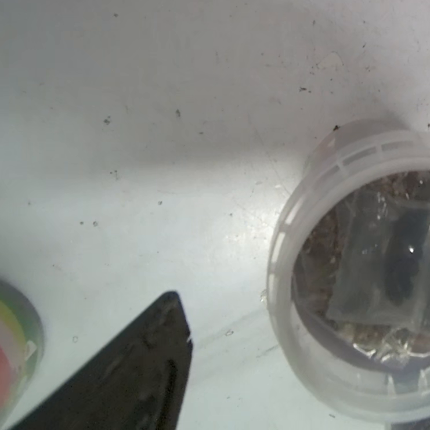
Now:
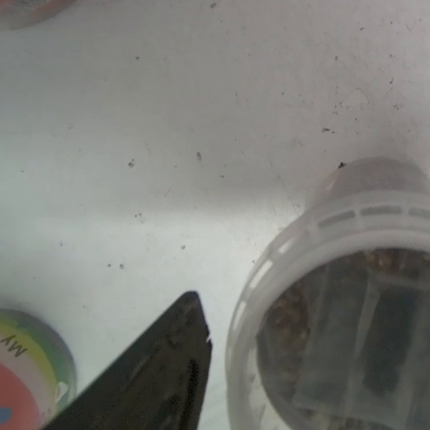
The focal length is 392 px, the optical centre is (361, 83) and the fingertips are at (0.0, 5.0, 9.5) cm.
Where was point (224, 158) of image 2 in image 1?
[203, 115]
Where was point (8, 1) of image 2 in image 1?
out of view
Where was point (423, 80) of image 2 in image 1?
[392, 45]
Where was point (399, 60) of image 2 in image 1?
[371, 26]
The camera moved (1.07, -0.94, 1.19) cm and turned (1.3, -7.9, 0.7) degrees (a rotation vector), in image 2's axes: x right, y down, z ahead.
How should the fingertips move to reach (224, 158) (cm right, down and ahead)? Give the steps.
Same point in image 1: (203, 115)
Lens distortion: small
With the camera's turn undone = (203, 115) rotated by (-1.3, 7.9, -0.7) degrees = (263, 124)
Disparity in x = 263 − 224 = 39 px
Pixels from centre = 263 − 361 = -98 px
Depth = (focal length × move right − pixels from centre × move ahead) / disparity = (392 × 1.07 − (-98) × 1.19) / 39 = (419.44 − (-116.62)) / 39 = 536.06 / 39 = 13.7 cm
Right of the camera = (x − centre x) × depth / focal length = (224 − 361) × 13.7 / 392 = -4.8 cm
Down from the camera = (y − centre y) × depth / focal length = (158 − 83) × 13.7 / 392 = 2.6 cm
From the fingertips = (right, down, depth) − fingertips = (-4.8, 2.6, 13.7) − (0.0, 5.0, 9.5) = (-4.8, -2.4, 4.2) cm
Between the fingers? no
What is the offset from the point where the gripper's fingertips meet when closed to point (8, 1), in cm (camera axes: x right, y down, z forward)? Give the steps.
Same point in image 1: out of view, so can't triangulate
Depth ≈ 10.2 cm
Right of the camera ≈ -9.3 cm
Down from the camera ≈ -2.0 cm
From the fingertips = (right, down, depth) − fingertips = (-9.3, -2.0, 10.2) − (0.0, 5.0, 9.5) = (-9.3, -7.0, 0.7) cm
Between the fingers? no
